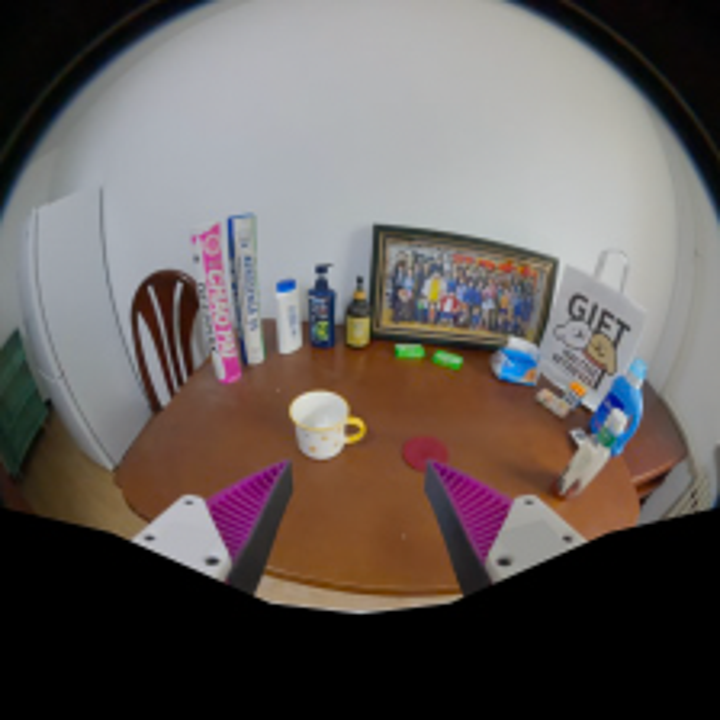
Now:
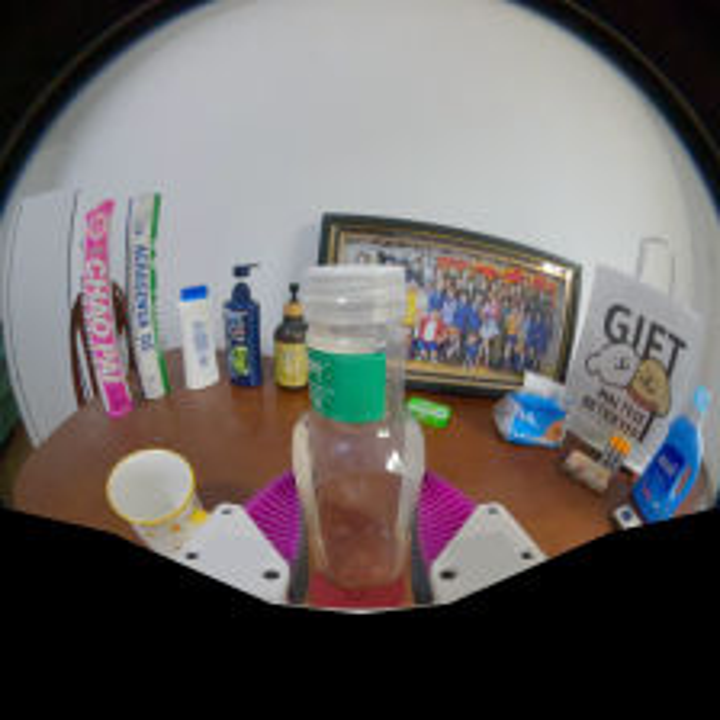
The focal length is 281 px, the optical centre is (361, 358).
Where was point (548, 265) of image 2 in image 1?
[532, 259]
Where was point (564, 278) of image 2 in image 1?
[544, 268]
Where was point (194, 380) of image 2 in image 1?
[286, 347]
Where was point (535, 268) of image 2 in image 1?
[522, 261]
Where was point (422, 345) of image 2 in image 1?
[443, 315]
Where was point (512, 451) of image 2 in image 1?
[502, 387]
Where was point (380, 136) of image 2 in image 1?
[411, 159]
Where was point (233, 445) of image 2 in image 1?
[333, 387]
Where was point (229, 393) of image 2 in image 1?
[310, 353]
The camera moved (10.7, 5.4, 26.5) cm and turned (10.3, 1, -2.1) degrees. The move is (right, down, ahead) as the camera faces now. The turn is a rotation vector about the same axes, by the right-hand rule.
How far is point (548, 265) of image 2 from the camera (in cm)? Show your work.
Same point in image 1: (532, 259)
Lens distortion: too large to triangulate
Depth by eye ≈ 49.7 cm
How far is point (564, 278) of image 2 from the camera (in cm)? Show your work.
Same point in image 1: (544, 268)
Lens distortion: too large to triangulate
Depth by eye ≈ 50.2 cm
